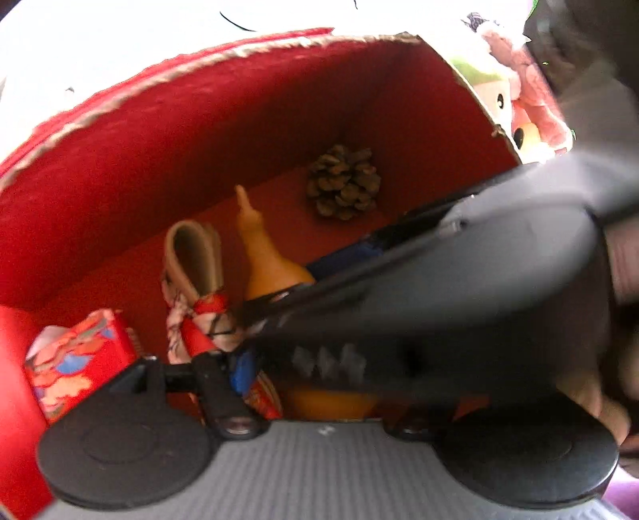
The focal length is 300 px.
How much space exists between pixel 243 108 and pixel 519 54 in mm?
287

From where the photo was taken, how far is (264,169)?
0.193m

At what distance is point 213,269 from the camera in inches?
6.01

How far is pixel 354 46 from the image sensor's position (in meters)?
0.113

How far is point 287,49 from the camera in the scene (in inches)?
3.90

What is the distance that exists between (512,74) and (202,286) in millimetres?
332

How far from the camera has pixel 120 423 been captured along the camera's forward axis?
0.050m

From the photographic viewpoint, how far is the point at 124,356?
123mm

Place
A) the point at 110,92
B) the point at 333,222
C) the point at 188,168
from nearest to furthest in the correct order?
1. the point at 110,92
2. the point at 188,168
3. the point at 333,222

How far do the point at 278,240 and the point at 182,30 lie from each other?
294mm

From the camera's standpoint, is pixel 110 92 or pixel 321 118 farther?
pixel 321 118

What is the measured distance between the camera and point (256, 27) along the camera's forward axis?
0.260 m

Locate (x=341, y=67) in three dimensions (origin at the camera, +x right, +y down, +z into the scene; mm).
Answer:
(8, -101, 126)

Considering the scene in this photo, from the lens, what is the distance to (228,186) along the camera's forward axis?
0.186 metres

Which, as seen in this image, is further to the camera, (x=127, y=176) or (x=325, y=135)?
(x=325, y=135)

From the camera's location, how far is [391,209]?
22.0cm

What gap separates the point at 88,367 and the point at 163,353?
0.057 meters

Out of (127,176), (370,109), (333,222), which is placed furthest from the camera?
(333,222)

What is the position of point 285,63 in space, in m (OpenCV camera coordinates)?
(-0.017, -0.089, 0.106)

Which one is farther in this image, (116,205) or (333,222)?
(333,222)

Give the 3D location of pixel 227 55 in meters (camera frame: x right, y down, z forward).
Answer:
(-0.037, -0.080, 0.087)

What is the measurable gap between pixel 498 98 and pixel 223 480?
0.282 meters

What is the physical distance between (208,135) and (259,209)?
3.30 inches
